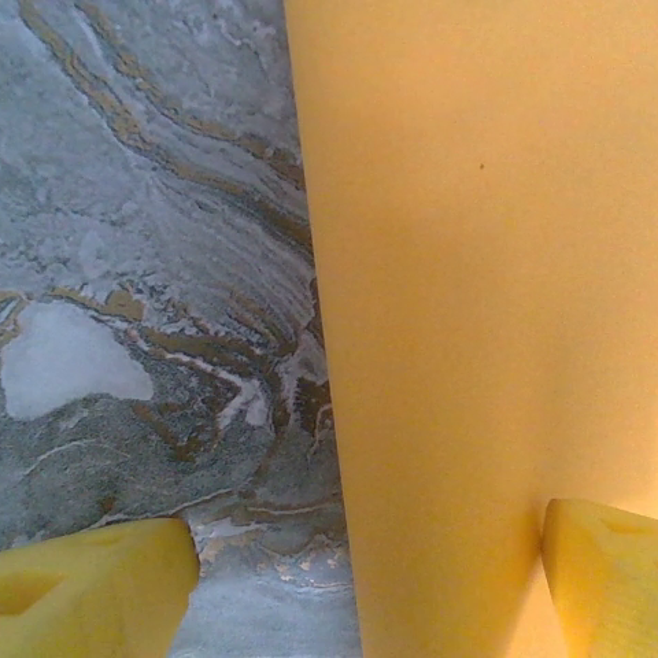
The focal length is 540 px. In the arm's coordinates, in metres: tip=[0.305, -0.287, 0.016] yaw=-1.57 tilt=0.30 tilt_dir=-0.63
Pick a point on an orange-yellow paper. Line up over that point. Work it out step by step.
Orange-yellow paper: at (543, 177)
Spot straight below the gripper: (355, 532)
Gap right in the image ≈ 0.029 m
Gap up in the image ≈ 0.059 m
Image right, in the arm's axes = (cos(yaw), sin(yaw)) = (cos(-1.57), sin(-1.57)) = (0.001, -1.000)
Image up, in the arm's axes = (-sin(yaw), cos(yaw)) = (1.000, 0.001)
Move = gap right · image right + gap up · image up = 0.029 · (0.001, -1.000) + 0.059 · (1.000, 0.001) = (0.059, -0.029) m
Goal = tip + move = (0.305, -0.287) + (0.059, -0.029) = (0.364, -0.316) m
Distance to move = √(0.059² + (-0.029)²) = 0.066 m
Lined up before moving (within 0.02 m)? 0.066 ≥ 0.02, so no
